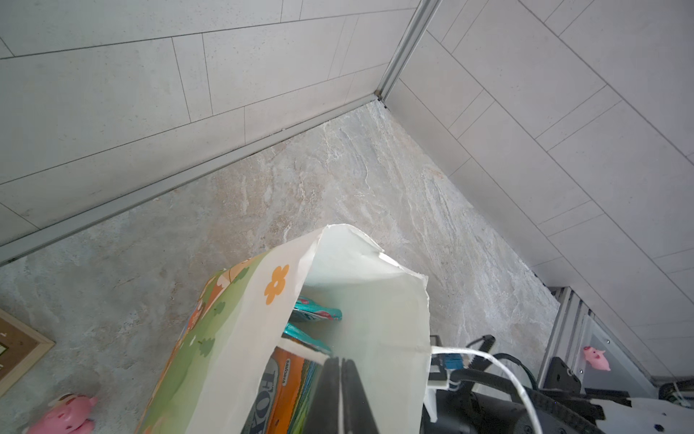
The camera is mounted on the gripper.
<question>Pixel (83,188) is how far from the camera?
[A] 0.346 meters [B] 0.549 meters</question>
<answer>A</answer>
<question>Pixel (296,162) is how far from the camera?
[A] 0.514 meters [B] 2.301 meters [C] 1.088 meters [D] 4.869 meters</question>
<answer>A</answer>
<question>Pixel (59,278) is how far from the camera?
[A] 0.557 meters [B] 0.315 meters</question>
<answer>B</answer>
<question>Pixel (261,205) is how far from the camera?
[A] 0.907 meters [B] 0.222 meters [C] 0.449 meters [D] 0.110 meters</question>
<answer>C</answer>
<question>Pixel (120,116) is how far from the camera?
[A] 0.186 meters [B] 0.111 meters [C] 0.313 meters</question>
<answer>C</answer>
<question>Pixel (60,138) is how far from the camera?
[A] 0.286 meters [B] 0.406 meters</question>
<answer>A</answer>
